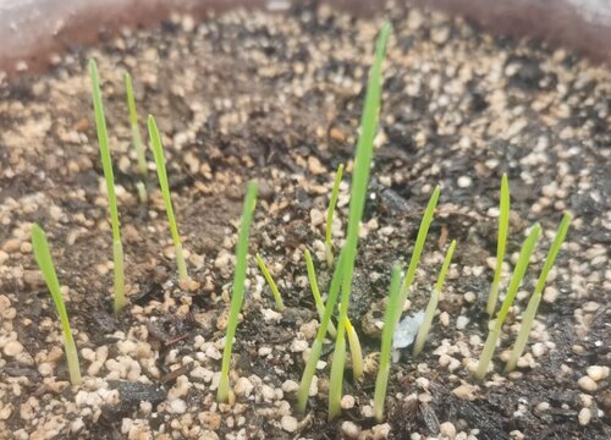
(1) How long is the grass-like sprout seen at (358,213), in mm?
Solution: About 73 mm
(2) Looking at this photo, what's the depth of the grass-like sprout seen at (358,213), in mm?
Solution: About 223 mm
